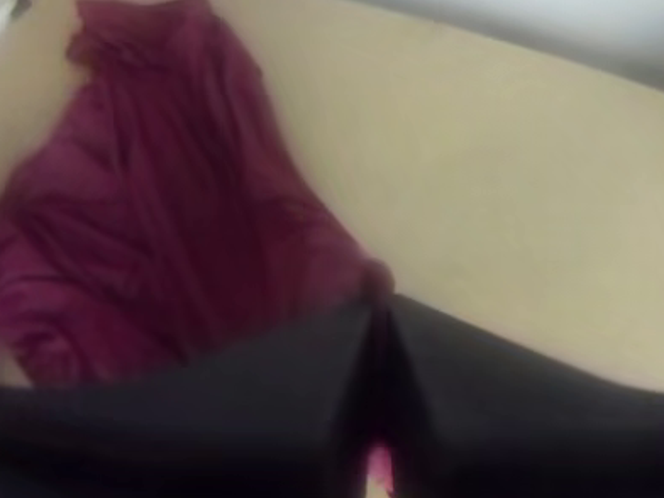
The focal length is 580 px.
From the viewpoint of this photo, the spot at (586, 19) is 56.8 cm away.
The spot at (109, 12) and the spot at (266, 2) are 20.8 cm apart.
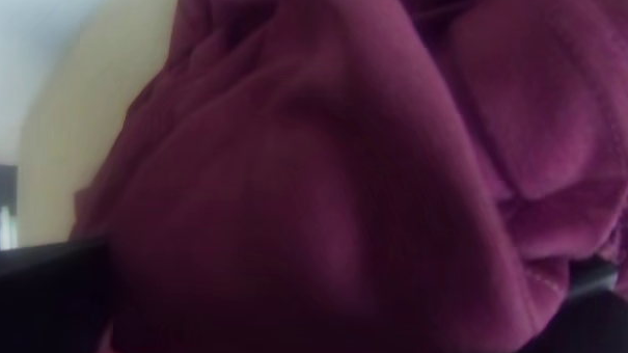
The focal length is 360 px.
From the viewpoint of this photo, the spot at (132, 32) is 23.9 cm away.
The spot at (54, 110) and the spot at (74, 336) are 42.2 cm apart.
